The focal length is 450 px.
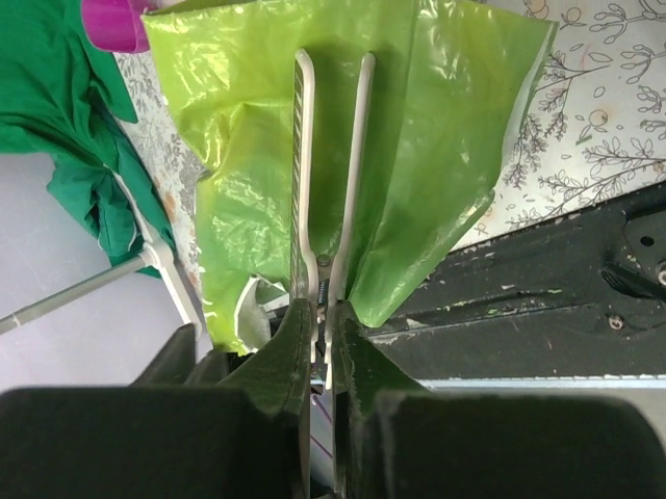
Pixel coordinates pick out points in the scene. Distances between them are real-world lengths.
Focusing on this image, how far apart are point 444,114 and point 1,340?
2.844ft

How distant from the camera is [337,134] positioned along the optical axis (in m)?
0.140

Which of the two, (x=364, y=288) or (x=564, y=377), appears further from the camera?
(x=564, y=377)

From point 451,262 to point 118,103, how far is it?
1.906ft

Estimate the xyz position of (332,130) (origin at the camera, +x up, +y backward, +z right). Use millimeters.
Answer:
(37, -139, 0)

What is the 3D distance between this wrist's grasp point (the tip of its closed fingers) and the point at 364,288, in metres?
0.021

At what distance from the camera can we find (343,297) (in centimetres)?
14.8

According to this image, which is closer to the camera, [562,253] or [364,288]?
[364,288]

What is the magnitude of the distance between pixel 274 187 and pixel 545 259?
0.222 m

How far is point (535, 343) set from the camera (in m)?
0.341

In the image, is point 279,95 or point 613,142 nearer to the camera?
point 279,95

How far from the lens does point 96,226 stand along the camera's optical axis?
2.541ft

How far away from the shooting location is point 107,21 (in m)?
0.493

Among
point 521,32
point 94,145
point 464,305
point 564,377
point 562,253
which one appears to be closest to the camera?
point 521,32

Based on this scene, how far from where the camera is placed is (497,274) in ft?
1.115

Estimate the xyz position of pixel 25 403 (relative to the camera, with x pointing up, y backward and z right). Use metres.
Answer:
(-0.012, -0.033, -0.023)

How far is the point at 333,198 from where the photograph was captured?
14.7 cm

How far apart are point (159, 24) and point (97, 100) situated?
68.9 cm

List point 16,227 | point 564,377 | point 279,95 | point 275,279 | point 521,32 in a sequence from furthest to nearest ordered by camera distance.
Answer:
point 16,227 > point 564,377 > point 275,279 > point 279,95 > point 521,32

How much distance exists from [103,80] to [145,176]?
0.510 feet

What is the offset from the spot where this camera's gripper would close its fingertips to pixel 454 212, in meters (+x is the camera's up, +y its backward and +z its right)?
(0.032, -0.003, 0.044)

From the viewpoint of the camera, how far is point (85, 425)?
0.105ft

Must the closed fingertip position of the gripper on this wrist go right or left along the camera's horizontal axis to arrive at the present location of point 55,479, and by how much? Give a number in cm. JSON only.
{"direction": "left", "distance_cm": 1.6}

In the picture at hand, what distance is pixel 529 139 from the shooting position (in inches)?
10.89

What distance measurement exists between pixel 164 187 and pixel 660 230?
66.8 cm

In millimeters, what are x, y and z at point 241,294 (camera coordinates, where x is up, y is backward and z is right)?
(-20, -202, -41)

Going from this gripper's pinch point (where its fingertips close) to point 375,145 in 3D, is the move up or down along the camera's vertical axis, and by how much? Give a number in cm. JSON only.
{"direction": "up", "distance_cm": 5.2}
